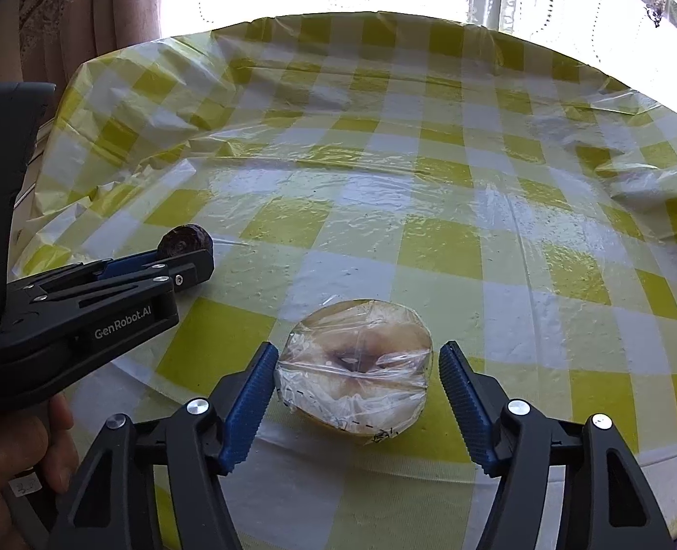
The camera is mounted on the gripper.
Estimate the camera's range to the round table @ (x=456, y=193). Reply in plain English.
Depth: 24.2 cm.
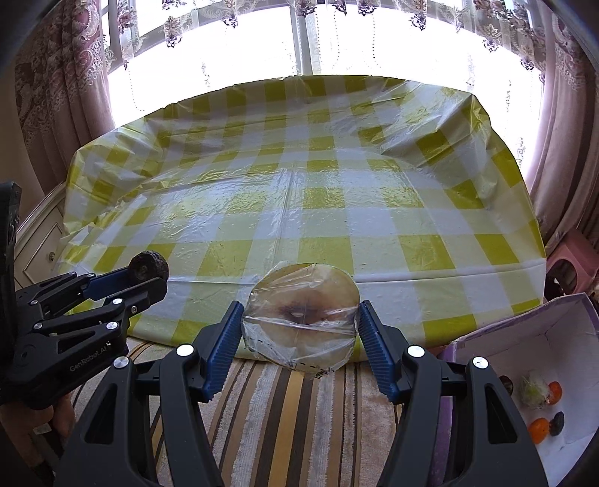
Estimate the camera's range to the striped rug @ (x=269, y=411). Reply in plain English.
Depth: 13.1 cm.
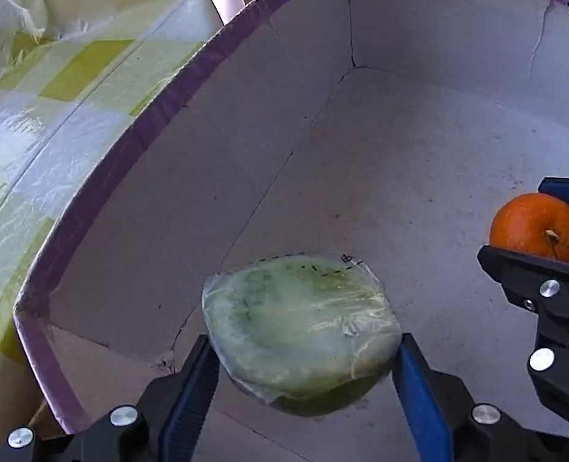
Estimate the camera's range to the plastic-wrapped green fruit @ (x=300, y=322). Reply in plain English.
Depth: 10.9 cm.
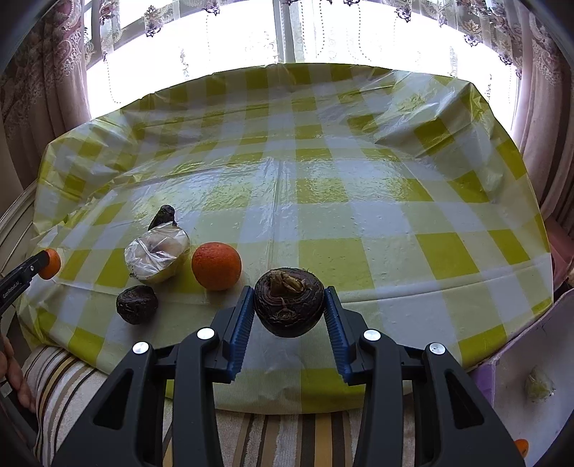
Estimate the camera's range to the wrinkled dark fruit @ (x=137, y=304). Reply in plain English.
Depth: 12.8 cm.
